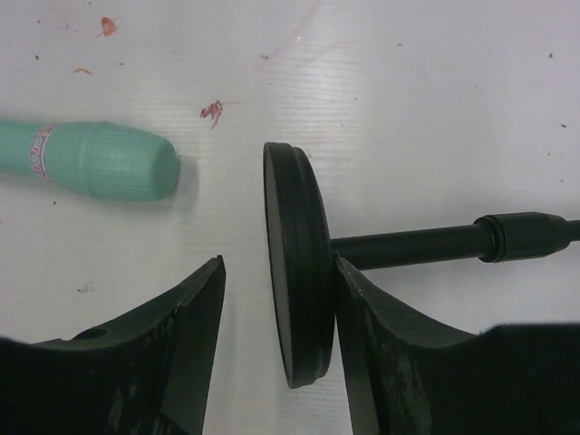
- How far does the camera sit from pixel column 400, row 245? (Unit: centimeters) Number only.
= 16.9
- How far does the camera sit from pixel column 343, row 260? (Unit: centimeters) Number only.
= 13.9
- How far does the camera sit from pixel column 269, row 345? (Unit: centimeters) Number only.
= 22.2
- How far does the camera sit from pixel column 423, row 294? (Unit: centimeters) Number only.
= 22.3
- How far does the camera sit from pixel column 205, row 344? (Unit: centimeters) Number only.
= 11.6
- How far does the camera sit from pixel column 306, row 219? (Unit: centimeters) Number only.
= 12.2
